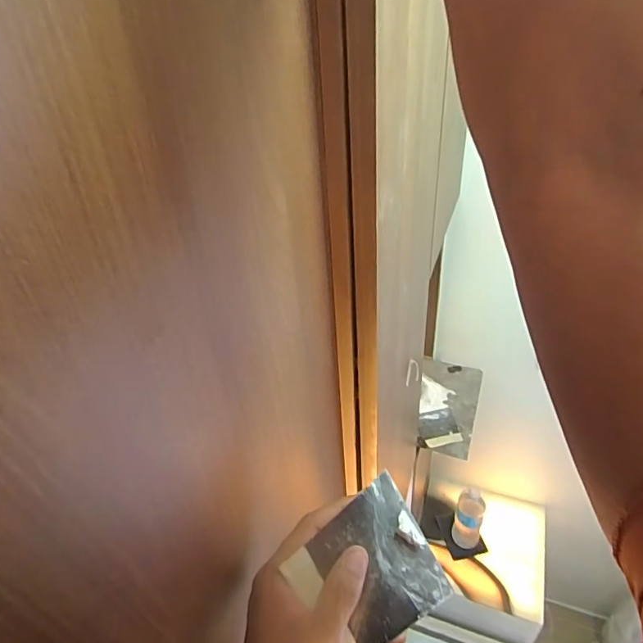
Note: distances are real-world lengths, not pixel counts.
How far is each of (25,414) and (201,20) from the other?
0.17 metres

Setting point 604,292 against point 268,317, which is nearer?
point 604,292

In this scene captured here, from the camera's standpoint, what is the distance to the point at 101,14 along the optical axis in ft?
0.48

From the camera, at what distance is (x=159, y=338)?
0.662 ft

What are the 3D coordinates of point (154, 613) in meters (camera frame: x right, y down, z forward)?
(-0.082, 0.143, 0.236)

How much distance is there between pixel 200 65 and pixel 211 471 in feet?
0.67

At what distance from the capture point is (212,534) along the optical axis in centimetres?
28.4

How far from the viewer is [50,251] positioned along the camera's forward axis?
0.14 metres

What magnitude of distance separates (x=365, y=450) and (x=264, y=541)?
209mm

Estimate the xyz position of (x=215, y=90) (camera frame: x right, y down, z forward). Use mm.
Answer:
(-48, -104, 214)

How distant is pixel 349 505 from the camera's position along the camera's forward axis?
1.121 feet

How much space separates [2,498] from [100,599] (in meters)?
0.08

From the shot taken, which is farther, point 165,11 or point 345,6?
point 345,6

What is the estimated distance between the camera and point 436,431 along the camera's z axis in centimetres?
118.5

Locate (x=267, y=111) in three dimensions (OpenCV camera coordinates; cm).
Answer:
(-2.9, -11.4, 25.9)

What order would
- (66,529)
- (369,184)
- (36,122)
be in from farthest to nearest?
(369,184) > (66,529) > (36,122)

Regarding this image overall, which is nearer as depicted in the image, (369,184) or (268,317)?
(268,317)

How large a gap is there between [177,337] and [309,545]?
0.19 metres

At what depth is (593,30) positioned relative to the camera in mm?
174

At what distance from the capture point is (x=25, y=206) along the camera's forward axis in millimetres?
134

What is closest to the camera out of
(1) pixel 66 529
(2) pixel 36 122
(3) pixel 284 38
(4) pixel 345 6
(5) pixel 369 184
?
(2) pixel 36 122

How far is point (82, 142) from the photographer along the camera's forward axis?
149mm

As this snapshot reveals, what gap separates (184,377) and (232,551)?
0.497 ft
